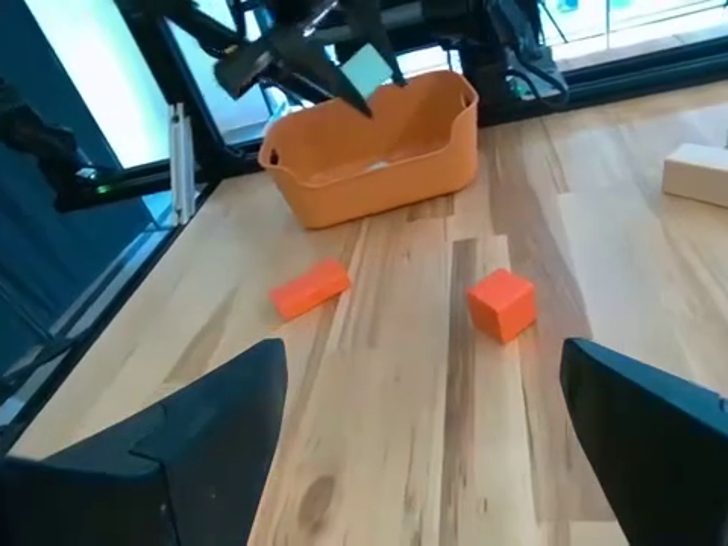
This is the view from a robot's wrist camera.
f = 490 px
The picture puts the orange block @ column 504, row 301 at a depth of two hundred ninety-two millimetres.
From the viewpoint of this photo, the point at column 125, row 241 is two thousand six hundred twenty-three millimetres away.
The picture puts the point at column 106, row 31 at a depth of two thousand five hundred sixty-five millimetres.
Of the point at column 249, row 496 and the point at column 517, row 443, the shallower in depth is the point at column 249, row 496.
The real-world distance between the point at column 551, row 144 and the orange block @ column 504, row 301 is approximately two hundred sixty-six millimetres.
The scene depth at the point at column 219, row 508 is seventy-six millimetres.
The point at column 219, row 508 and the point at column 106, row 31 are three thousand eighty-four millimetres apart.
